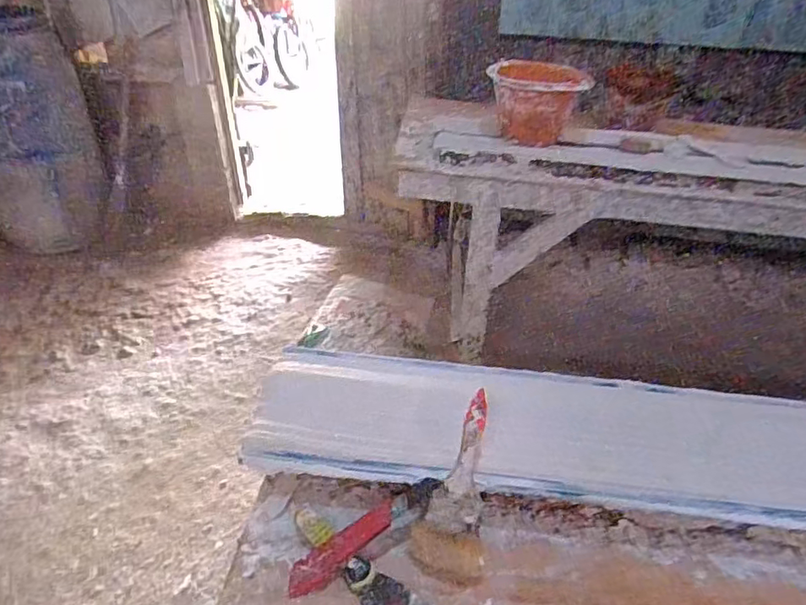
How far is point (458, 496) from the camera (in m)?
0.614
